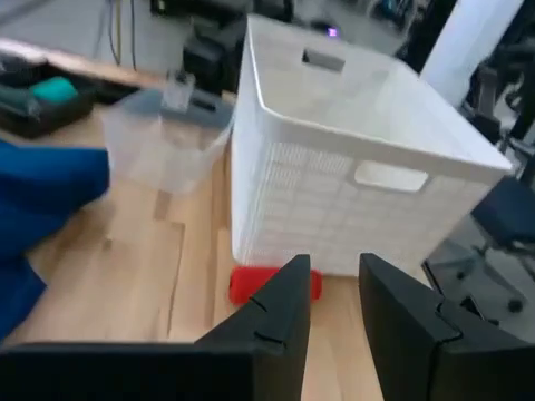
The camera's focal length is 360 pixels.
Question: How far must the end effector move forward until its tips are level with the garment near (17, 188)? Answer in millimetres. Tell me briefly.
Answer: Something like 240 mm.

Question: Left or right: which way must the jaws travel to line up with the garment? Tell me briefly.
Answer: The garment? left.

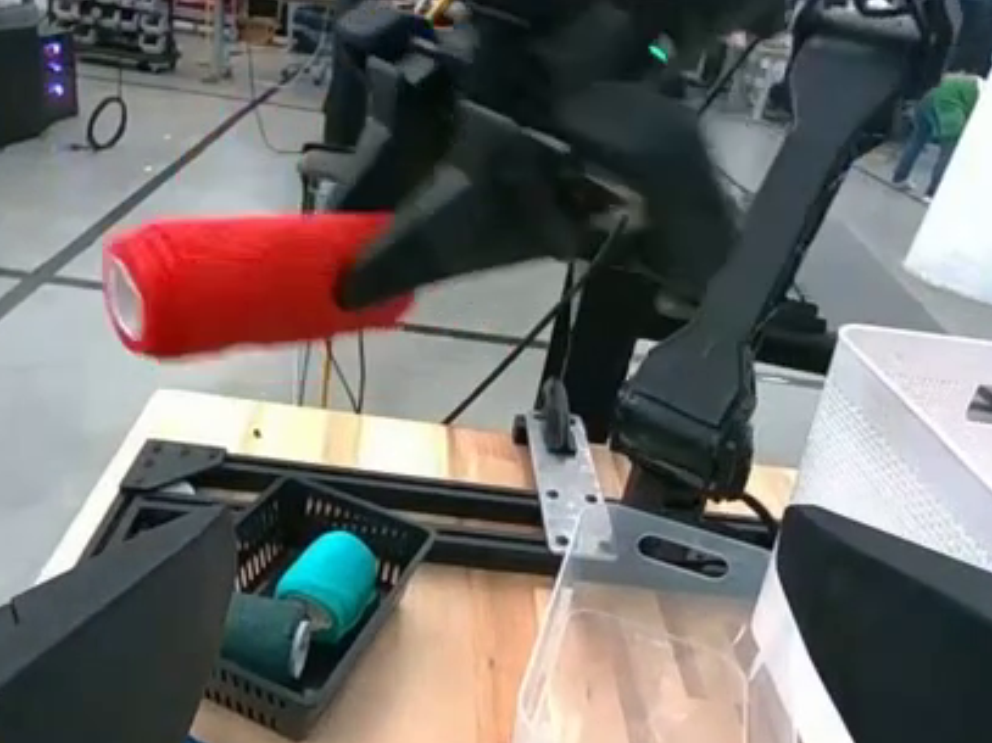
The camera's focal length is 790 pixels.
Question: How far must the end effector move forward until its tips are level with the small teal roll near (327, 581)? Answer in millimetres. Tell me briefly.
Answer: Something like 293 mm.

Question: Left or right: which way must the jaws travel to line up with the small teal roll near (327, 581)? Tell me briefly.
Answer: The small teal roll near (327, 581)? left.

